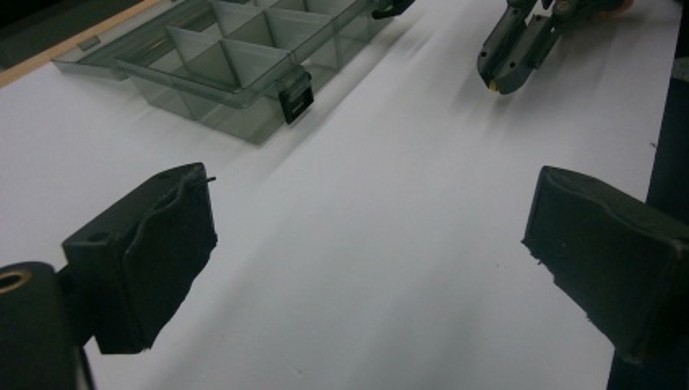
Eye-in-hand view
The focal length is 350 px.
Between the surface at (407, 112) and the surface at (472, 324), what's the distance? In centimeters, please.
14.1cm
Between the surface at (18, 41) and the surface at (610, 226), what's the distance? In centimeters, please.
183.2cm
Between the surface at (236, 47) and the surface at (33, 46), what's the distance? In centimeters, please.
161.9cm
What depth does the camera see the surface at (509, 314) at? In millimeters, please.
144mm
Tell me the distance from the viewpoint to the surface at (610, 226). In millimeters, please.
69mm
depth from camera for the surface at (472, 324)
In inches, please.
5.7in
